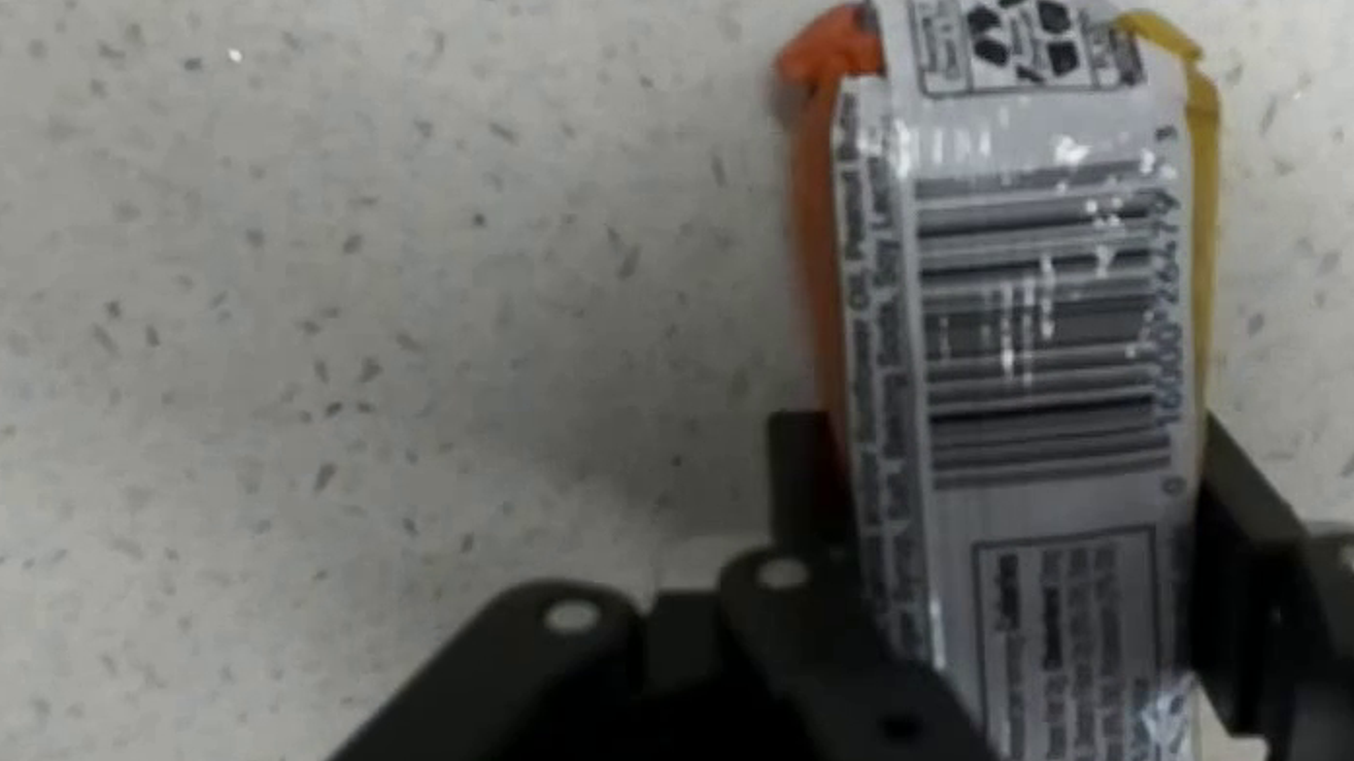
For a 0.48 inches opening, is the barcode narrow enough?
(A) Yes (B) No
B
